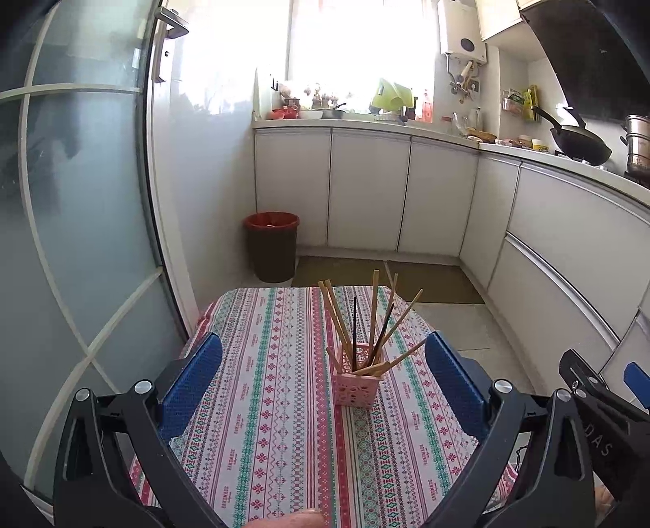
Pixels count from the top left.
Looking through the camera, the small pink holder near (356,386) is about 0.367 m away.
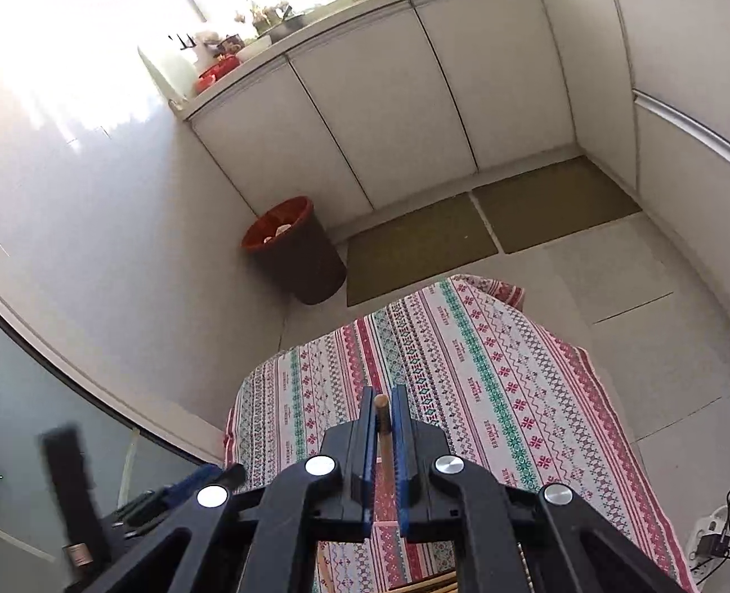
Looking through the camera, the dark waste bin near (296,256) is about 1.045 m away.
